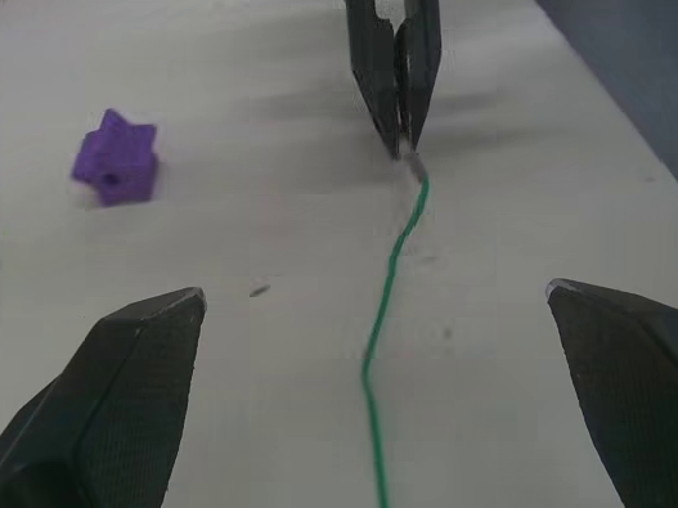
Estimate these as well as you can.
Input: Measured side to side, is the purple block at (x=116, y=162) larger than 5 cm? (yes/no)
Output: no
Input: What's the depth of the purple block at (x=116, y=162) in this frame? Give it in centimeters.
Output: about 21.8 cm
